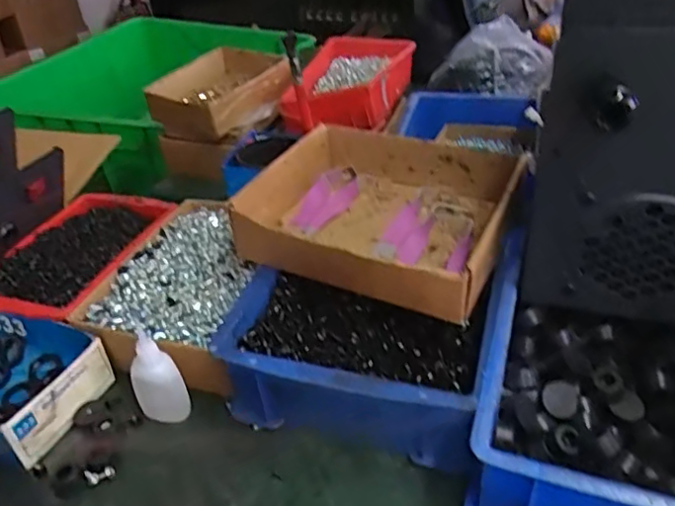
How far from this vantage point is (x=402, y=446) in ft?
1.455

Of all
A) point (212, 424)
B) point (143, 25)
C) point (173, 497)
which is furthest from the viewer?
point (143, 25)

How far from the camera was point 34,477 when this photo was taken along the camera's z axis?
45.1 centimetres

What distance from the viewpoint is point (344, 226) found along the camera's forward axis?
21.73 inches

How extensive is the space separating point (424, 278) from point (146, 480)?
259 millimetres

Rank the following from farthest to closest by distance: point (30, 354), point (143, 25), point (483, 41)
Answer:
point (143, 25), point (483, 41), point (30, 354)

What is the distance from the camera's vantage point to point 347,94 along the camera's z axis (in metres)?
0.731

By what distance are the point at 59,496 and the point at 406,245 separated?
0.336m

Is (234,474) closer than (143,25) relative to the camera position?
Yes

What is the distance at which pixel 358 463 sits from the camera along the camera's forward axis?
44.2cm

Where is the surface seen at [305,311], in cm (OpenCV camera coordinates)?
(-2.7, 5.1, 50.2)

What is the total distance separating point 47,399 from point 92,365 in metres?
0.046

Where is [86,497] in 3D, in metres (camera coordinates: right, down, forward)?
(-0.186, 0.181, 0.433)

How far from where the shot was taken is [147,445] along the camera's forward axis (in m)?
0.466

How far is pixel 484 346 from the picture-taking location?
1.359 ft

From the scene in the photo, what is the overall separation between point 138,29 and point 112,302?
1.012 m

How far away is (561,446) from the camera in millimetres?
395

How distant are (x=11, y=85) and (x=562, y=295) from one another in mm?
1121

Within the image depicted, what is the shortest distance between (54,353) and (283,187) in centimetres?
26.1

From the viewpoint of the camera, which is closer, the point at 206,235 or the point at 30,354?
the point at 30,354

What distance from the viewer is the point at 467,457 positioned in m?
0.413

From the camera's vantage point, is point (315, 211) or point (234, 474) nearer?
point (234, 474)

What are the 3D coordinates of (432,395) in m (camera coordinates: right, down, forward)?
(0.062, 0.094, 0.384)
